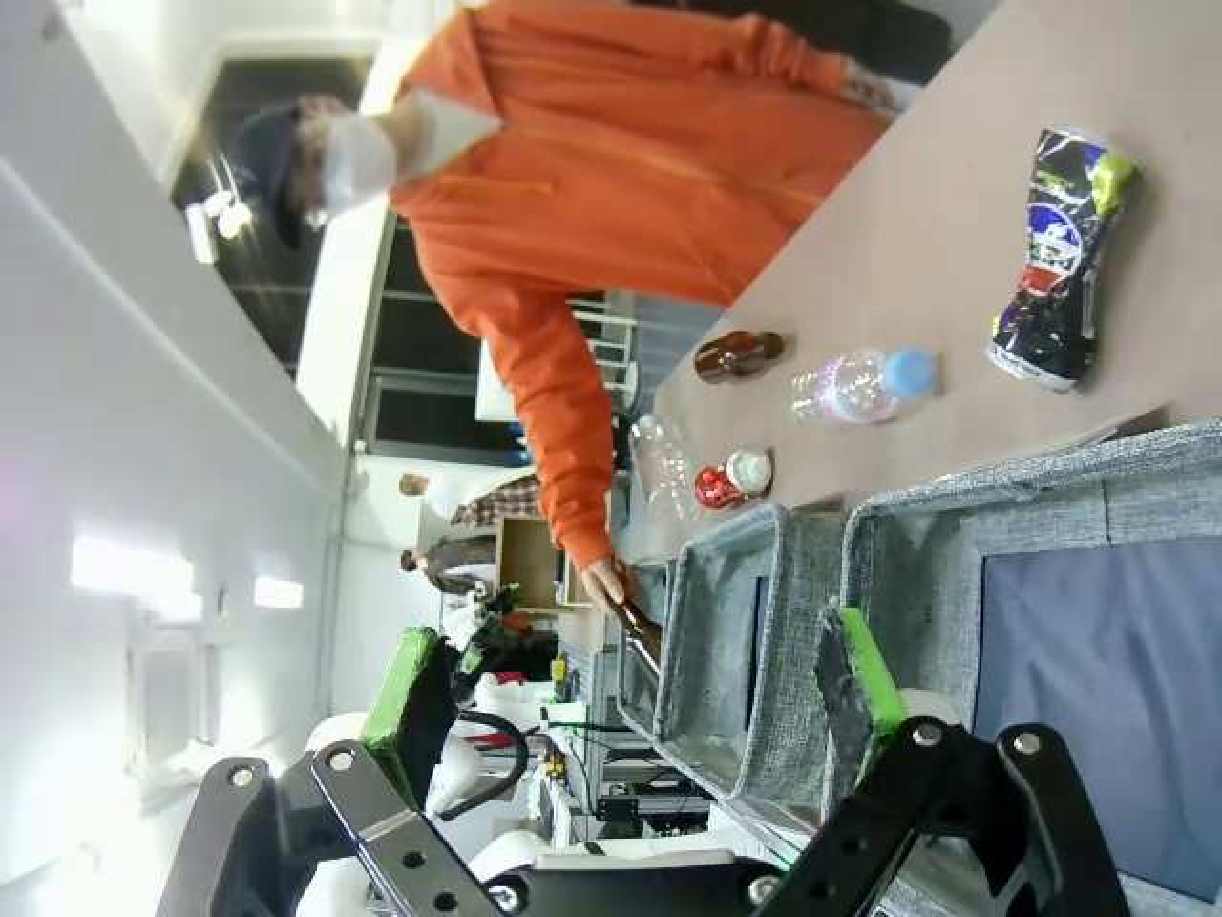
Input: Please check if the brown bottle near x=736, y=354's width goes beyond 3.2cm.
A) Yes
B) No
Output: A
